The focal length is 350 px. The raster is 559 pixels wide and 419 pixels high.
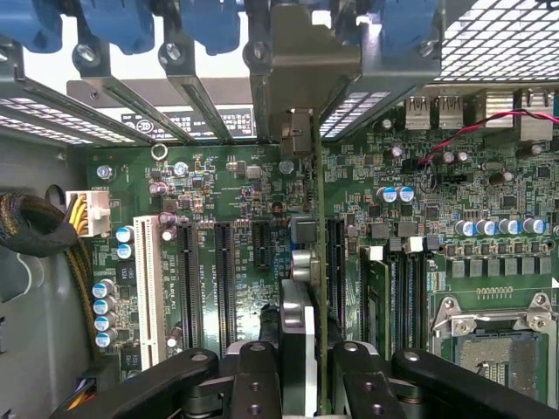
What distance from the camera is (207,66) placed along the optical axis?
0.084 m

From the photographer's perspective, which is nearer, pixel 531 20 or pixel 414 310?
pixel 531 20

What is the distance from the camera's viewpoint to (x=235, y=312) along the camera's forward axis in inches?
7.67

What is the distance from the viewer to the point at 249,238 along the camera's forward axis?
0.636 feet

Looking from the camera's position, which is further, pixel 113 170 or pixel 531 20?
pixel 113 170

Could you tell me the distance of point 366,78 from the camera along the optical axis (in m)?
0.086

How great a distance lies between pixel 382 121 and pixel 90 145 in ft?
0.502

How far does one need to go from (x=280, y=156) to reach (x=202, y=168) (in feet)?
0.144

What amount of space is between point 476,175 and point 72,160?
0.225 meters

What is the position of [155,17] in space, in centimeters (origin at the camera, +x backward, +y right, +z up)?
(-7.7, -2.8, 4.4)

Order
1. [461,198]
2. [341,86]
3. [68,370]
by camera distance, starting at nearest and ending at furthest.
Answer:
[341,86] < [68,370] < [461,198]

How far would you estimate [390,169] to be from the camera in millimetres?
194

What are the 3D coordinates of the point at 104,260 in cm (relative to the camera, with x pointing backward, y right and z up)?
(-19.0, -9.7, -2.6)

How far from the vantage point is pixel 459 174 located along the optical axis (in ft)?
0.642

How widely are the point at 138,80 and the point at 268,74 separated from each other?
0.110ft

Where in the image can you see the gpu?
[307, 288]

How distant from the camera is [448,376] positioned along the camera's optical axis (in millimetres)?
88

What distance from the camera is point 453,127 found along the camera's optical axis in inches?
7.05
